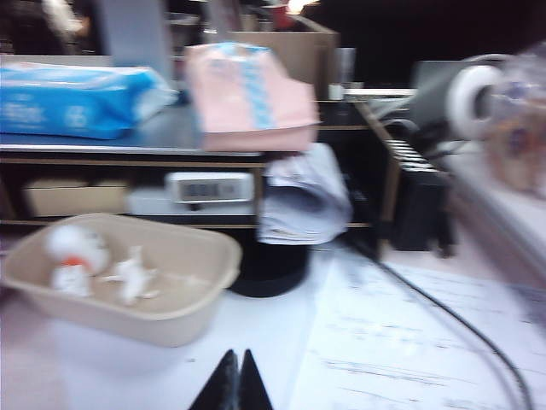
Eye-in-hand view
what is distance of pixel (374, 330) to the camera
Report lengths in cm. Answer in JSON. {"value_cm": 32.3}
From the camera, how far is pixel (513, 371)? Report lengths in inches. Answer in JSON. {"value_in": 11.1}
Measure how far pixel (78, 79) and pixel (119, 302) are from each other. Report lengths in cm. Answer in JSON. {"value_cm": 22.0}
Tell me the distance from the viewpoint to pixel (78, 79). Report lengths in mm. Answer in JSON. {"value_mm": 384}
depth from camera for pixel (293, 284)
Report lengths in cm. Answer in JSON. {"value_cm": 35.9}
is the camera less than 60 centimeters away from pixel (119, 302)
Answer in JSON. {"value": true}
